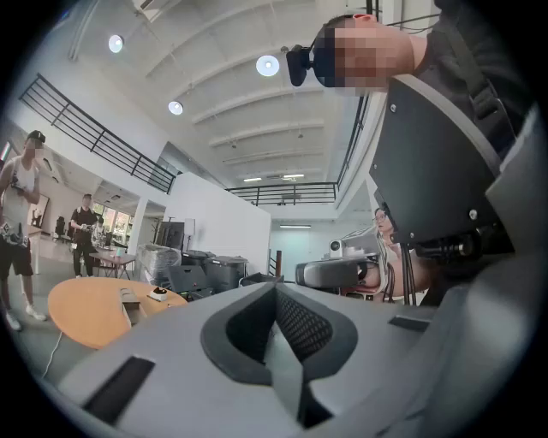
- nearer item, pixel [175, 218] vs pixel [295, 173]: Pixel [175, 218]
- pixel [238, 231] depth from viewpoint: 3.62 m
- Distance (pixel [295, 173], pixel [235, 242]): 7.28 m
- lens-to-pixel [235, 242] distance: 3.54 m
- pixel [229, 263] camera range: 2.25 m
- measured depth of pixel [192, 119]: 5.28 m
